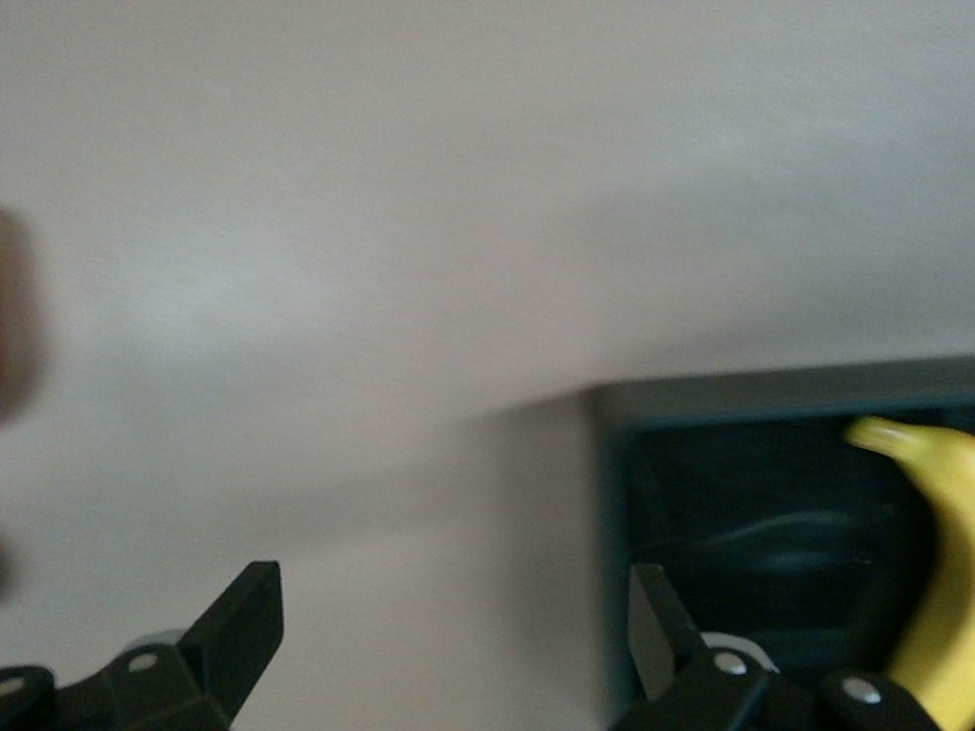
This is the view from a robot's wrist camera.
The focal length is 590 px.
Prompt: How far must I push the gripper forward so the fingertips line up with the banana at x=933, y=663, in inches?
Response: 5.5

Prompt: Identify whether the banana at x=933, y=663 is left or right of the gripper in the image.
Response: right

